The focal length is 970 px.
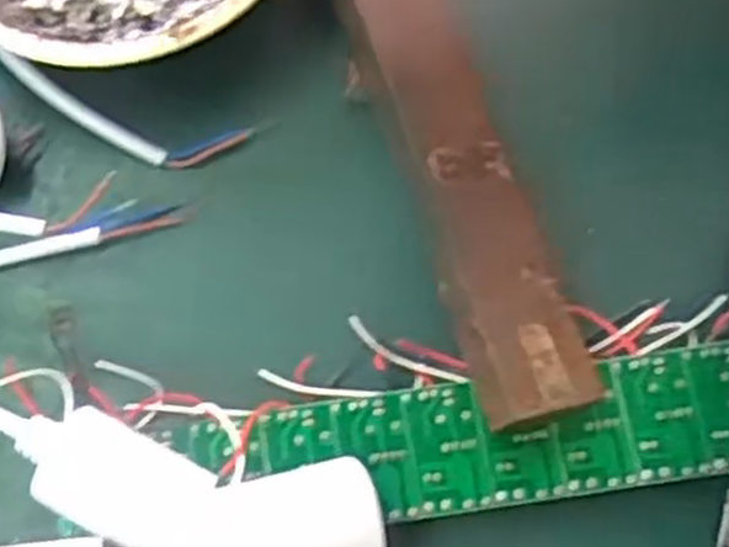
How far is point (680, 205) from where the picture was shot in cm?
32.1

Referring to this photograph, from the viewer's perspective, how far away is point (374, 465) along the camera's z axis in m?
0.28

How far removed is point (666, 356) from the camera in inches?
11.60

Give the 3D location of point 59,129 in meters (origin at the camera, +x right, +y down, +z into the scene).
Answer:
(-0.102, -0.048, 0.315)

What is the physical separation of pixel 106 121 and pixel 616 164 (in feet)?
0.55

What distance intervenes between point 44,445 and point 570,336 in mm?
148

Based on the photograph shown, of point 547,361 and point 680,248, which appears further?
point 680,248

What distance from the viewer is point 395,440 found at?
0.28m

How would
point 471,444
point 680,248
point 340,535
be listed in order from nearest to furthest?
point 340,535, point 471,444, point 680,248

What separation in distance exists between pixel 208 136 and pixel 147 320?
65mm

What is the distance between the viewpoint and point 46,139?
1.033ft

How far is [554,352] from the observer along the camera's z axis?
275 mm

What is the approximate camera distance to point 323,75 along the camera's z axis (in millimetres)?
324

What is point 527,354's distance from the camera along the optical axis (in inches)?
10.71

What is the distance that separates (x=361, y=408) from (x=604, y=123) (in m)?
0.13

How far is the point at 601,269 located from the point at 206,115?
0.447ft

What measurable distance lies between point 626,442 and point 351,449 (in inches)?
3.06

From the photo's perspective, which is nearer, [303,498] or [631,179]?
[303,498]

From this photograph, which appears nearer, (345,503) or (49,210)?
(345,503)

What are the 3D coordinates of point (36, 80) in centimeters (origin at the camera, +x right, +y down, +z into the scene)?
(-10.6, -6.2, 30.1)

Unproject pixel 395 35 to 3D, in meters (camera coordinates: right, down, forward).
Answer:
(0.010, -0.077, 0.314)

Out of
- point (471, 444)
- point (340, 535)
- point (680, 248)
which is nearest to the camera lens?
point (340, 535)

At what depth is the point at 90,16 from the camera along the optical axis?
0.32 metres
